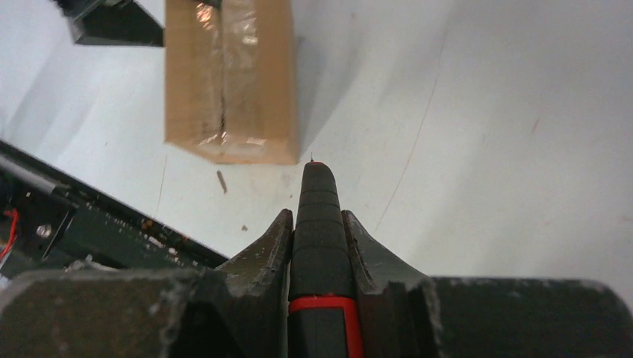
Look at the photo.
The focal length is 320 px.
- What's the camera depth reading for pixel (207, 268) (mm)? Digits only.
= 355
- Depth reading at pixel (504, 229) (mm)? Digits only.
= 331
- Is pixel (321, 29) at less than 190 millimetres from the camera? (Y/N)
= N
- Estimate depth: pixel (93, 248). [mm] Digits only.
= 371
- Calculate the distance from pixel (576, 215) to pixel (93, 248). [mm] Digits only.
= 530
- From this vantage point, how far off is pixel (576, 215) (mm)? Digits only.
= 325
